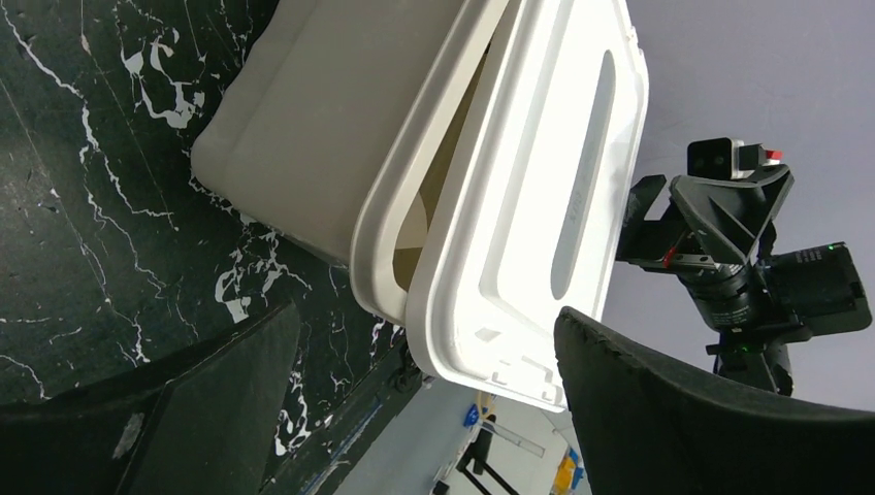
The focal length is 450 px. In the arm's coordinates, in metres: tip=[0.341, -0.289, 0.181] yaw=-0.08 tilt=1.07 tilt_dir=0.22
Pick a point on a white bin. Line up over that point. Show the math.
White bin: pixel (451, 185)
Going straight down, the gripper lands at: (381, 288)
Offset right in the picture ≈ 0.044 m
Offset up in the picture ≈ 0.022 m
Picture right, in the arm's axes = (cos(yaw), sin(yaw)) = (cos(-0.08), sin(-0.08)) = (0.997, -0.080)
Picture up, in the arm's axes = (-sin(yaw), cos(yaw)) = (0.080, 0.997)
Move = offset right · picture right + offset up · picture up = 0.044 · (0.997, -0.080) + 0.022 · (0.080, 0.997) = (0.046, 0.018) m
Target = tip + move = (0.341, -0.289) + (0.046, 0.018) = (0.387, -0.271) m
Length of the move = √(0.046² + 0.018²) = 0.049 m
Lined up before the move (within 0.02 m)? 0.049 ≥ 0.02, so no
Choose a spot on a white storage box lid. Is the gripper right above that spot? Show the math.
White storage box lid: pixel (523, 229)
Going straight down, the gripper lands at: (381, 288)
Offset right in the picture ≈ 0.076 m
Offset up in the picture ≈ -0.009 m, after correcting for the viewing angle (in raw pixels, the point is above the landing spot)
Picture right, in the arm's axes = (cos(yaw), sin(yaw)) = (cos(-0.08), sin(-0.08)) = (0.997, -0.080)
Picture up, in the arm's axes = (-sin(yaw), cos(yaw)) = (0.080, 0.997)
Move = offset right · picture right + offset up · picture up = 0.076 · (0.997, -0.080) + (-0.009) · (0.080, 0.997) = (0.075, -0.015) m
Target = tip + move = (0.341, -0.289) + (0.075, -0.015) = (0.416, -0.304) m
Length of the move = √(0.075² + (-0.015)²) = 0.076 m
Lined up (within 0.02 m)? 0.076 ≥ 0.02, so no
